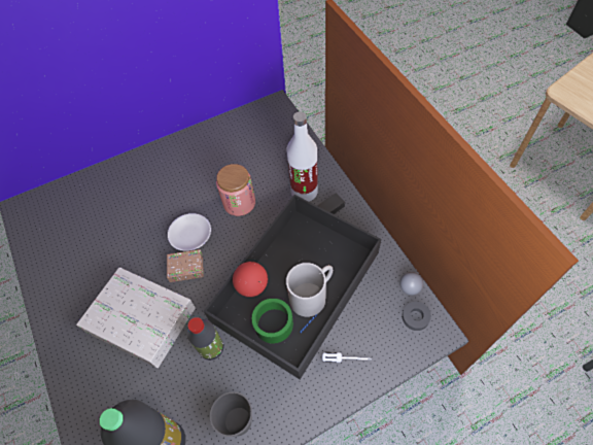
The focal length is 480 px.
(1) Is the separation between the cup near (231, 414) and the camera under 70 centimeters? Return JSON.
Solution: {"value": false}
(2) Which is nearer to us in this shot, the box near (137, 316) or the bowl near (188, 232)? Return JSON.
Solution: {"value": "box"}
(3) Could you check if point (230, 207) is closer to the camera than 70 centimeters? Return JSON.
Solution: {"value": false}
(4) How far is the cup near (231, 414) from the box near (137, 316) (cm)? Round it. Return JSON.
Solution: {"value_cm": 31}
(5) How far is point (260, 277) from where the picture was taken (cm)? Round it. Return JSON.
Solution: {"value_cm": 112}
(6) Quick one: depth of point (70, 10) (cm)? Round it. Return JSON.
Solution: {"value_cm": 108}
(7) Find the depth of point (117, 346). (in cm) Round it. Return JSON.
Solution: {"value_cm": 112}
